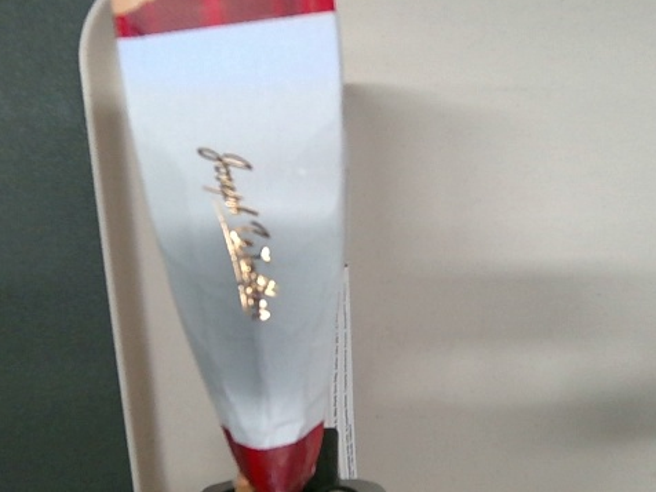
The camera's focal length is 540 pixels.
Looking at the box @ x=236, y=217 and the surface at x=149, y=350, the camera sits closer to the box @ x=236, y=217.
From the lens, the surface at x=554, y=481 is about 22.9 cm away.
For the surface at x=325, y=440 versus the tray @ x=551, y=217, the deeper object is the tray @ x=551, y=217.
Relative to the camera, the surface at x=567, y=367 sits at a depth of 22.4 cm.
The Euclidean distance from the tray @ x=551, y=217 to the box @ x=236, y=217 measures 17.7 cm.
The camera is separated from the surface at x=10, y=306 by 21.5 cm.
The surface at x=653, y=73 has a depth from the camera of 21.5 cm.
